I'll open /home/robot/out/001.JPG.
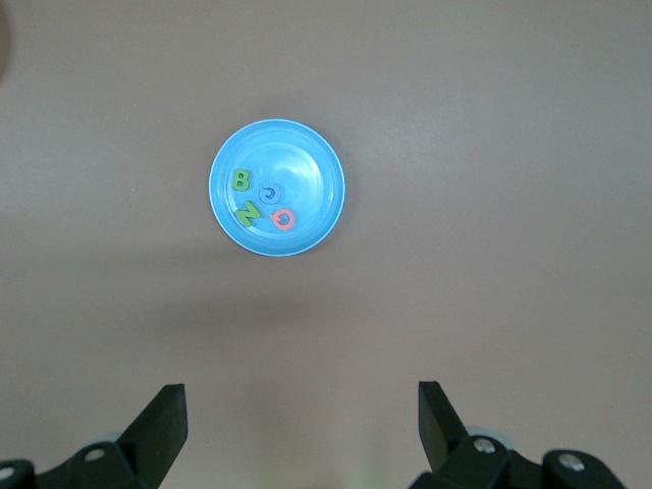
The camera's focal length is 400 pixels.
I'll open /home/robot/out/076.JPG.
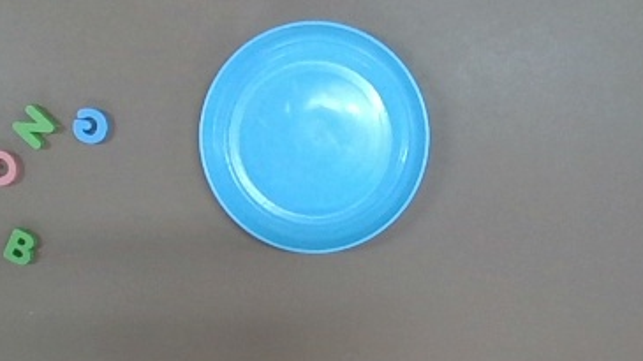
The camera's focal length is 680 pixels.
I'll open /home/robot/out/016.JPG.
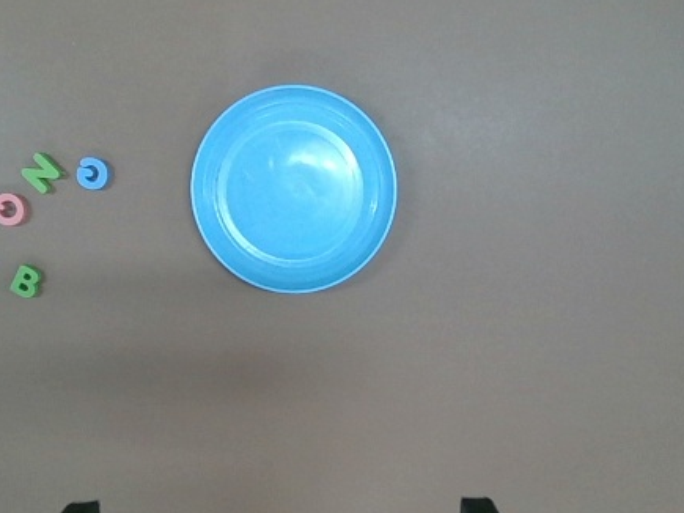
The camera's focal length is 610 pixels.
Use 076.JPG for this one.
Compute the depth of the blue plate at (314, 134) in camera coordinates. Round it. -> 0.61 m
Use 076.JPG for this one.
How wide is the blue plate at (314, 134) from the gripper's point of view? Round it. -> 0.20 m
